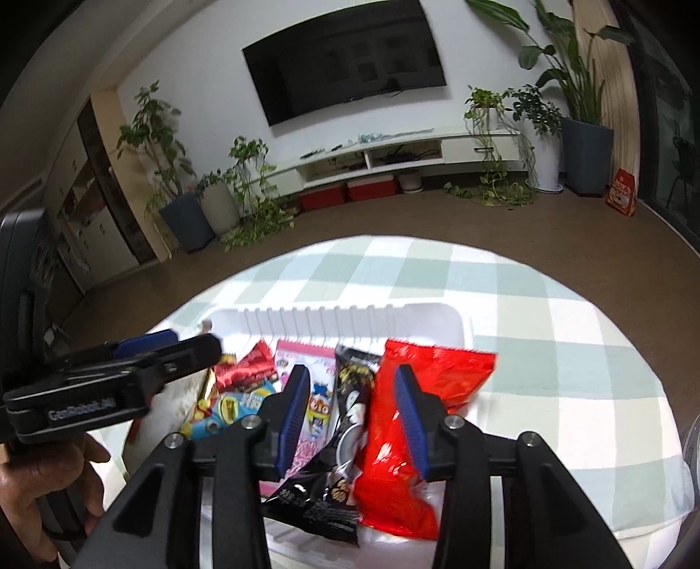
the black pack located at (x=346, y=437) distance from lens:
12.3 cm.
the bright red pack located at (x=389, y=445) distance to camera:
11.5 cm.
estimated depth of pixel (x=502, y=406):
15.4 cm.
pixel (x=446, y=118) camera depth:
145.9 cm.
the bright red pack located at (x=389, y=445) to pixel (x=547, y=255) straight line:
120.1 cm.
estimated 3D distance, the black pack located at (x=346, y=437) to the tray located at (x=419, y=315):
12.0 cm.
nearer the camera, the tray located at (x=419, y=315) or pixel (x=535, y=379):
Pixel (x=535, y=379).
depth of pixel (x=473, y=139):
127.4 cm.
